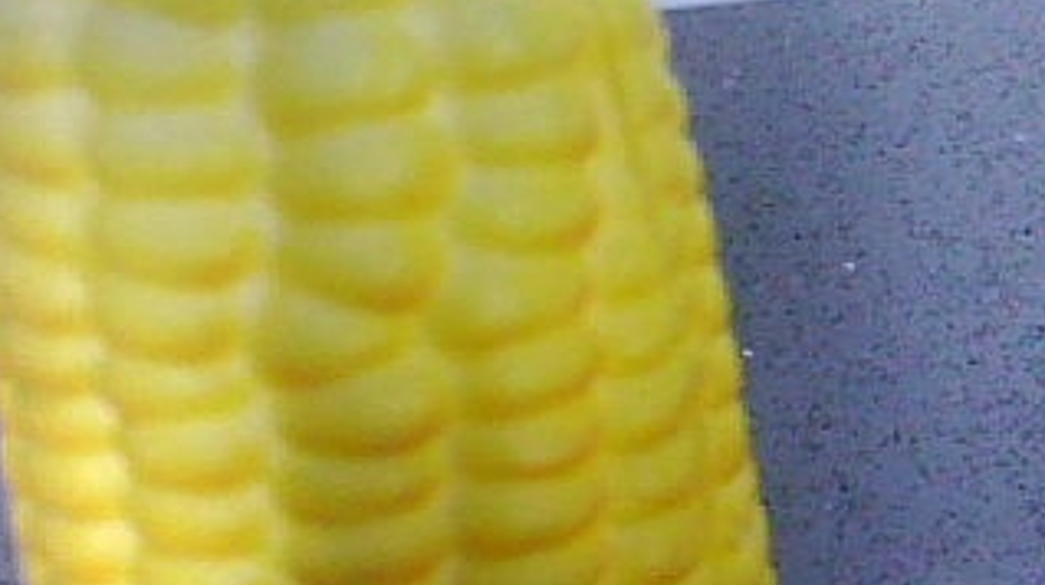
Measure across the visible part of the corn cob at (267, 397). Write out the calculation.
True span ~ 4.2 cm
Edges: (0, 442), (730, 321)
Span in pixels = sqrt((730 - 0)**2 + (442 - 321)**2) = 740 px
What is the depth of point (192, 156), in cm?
7.9
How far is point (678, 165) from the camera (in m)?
0.090
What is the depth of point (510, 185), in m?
0.081
